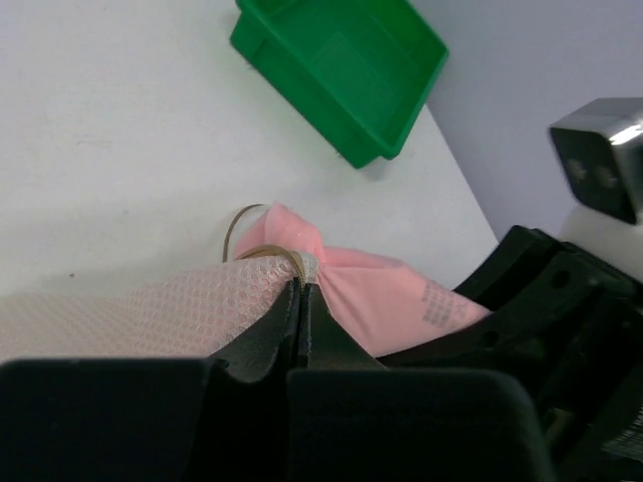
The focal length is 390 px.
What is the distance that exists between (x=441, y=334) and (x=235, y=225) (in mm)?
248

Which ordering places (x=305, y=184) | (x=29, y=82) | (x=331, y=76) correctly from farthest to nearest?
(x=331, y=76) > (x=305, y=184) > (x=29, y=82)

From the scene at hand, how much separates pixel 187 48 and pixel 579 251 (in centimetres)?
40.9

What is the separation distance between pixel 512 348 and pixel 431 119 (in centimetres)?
61.1

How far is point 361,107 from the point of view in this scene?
0.56 metres

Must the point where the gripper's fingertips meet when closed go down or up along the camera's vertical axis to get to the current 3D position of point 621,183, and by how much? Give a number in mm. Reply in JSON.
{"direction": "up", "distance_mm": 40}

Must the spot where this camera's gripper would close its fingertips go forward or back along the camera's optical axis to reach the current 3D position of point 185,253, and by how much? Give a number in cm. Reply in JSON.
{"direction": "forward", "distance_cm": 17.6}

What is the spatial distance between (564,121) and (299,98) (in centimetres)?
34.1

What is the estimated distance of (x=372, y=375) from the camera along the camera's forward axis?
1.30 inches

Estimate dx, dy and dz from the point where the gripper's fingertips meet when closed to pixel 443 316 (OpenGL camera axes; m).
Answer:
(0.056, -0.012, -0.008)

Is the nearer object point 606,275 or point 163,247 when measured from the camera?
point 606,275

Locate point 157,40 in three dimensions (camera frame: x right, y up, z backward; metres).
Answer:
(-0.164, 0.204, -0.391)

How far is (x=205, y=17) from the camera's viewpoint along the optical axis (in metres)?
0.44

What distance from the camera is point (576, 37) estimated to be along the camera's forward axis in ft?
1.85

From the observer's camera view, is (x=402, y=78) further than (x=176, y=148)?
Yes

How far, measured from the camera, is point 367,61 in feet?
2.04

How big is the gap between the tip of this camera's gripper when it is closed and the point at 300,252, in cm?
2.0

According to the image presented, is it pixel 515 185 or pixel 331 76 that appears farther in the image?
pixel 515 185

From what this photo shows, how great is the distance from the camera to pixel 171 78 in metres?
0.38

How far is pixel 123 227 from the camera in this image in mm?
302

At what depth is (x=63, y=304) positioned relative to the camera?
259 millimetres

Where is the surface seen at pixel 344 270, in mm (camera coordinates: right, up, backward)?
(10, -11, -162)

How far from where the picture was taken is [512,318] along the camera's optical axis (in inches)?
5.61

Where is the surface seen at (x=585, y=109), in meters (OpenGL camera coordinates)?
(0.109, 0.055, -0.160)

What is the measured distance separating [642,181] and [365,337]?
11.8 centimetres

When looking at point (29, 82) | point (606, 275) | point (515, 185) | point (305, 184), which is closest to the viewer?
point (606, 275)

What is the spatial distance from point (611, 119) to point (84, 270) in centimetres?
31.1
